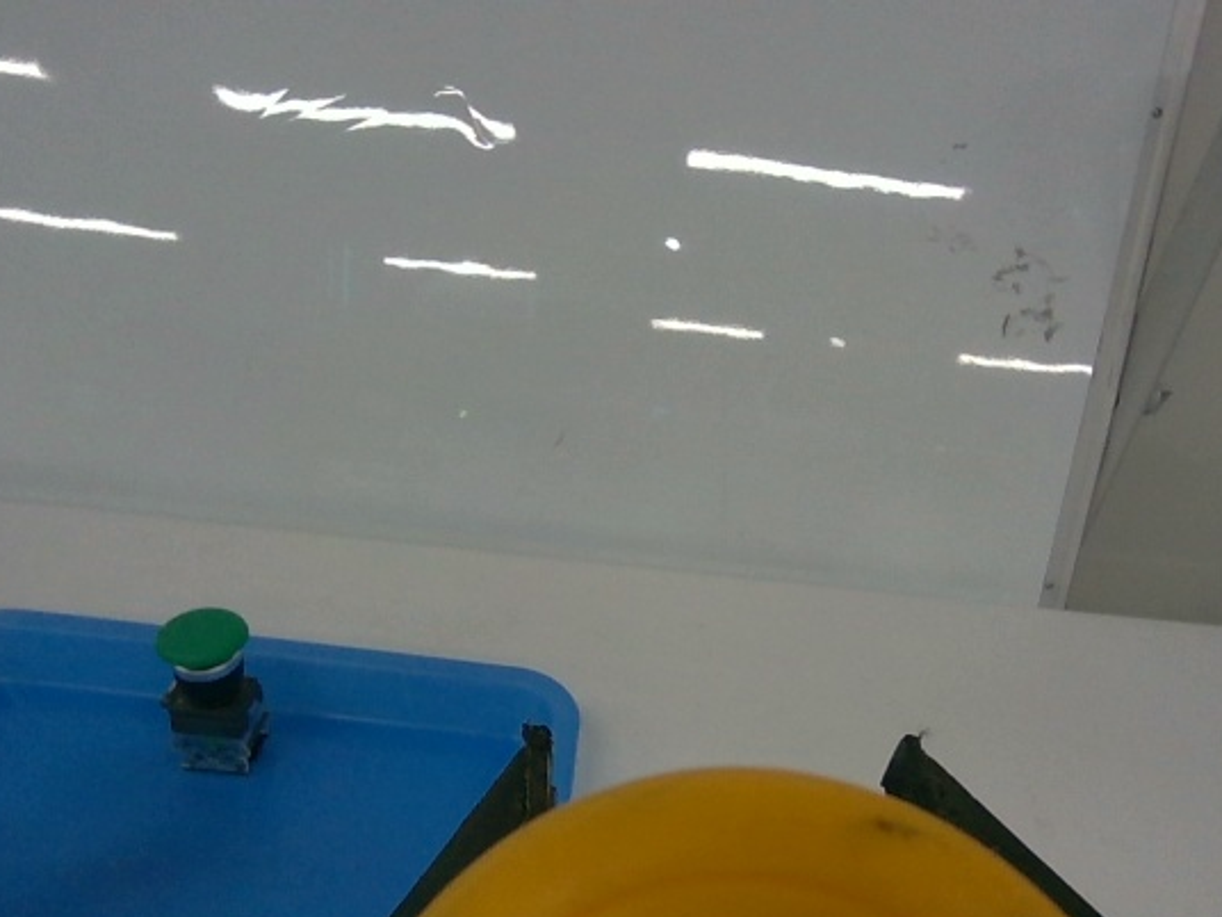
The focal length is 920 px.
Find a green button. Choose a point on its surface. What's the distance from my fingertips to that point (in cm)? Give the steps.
Where the fingertips would meet: at (724, 780), depth ≈ 10.1 cm
Green button: at (199, 639), depth ≈ 39.9 cm
Forward = object depth − fingertip depth = 39.9 − 10.1 = 29.8 cm
Right of the fingertips ≈ -20.3 cm
Down from the fingertips ≈ 0.6 cm
Total distance = √(forward² + right² + down²) = √(29.8² + (-20.3)² + 0.6²) = 36.1 cm
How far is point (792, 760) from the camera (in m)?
0.492
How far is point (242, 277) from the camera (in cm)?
58.1
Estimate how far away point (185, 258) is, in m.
0.576
